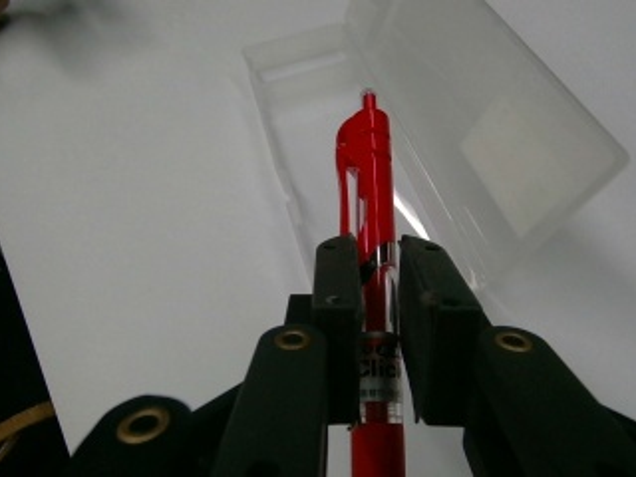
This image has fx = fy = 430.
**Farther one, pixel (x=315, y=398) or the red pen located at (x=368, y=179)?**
red pen located at (x=368, y=179)

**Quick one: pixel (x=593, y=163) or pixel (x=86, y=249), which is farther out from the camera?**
pixel (x=86, y=249)

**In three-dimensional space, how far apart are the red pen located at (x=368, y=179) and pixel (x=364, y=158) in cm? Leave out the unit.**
0.7

